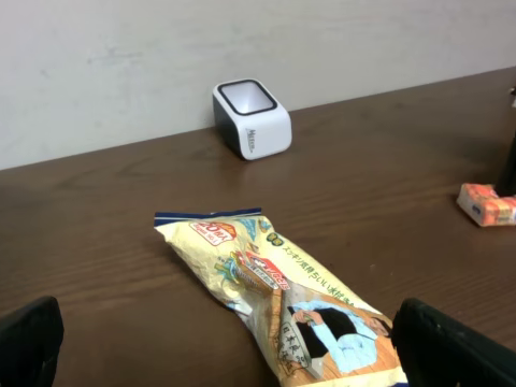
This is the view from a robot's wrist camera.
Query: Robot self-check: advance 6 inches in gripper direction; still short of the packet at (321, 332)? Reply YES or NO.
Result: NO
Query: Which side would I find the packet at (321, 332) on relative to my fingers, left or right? Reply in plain English.
Result: right
